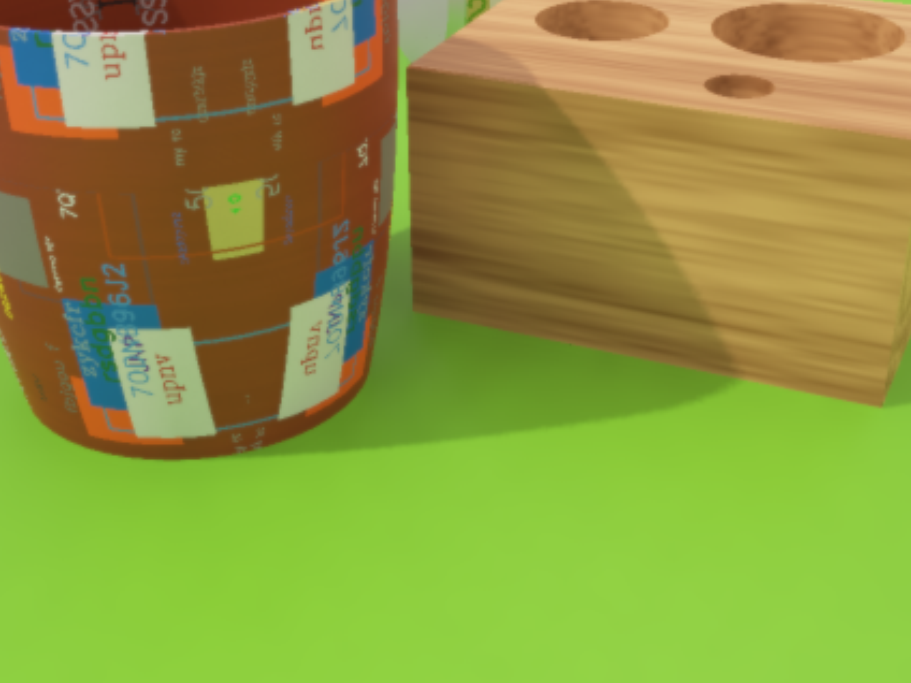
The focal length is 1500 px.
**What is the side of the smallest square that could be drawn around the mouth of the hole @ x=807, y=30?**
Approx. 46 mm

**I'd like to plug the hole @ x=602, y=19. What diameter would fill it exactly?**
Approx. 33 mm

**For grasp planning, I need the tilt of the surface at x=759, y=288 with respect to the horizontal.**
Approx. 90 deg

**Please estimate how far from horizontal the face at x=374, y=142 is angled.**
Approx. 87 deg

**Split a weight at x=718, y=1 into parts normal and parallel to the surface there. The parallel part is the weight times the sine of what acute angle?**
Approx. 1 deg

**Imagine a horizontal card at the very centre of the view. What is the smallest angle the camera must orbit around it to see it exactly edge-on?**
Approx. 29 deg

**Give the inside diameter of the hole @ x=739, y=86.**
Approx. 15 mm

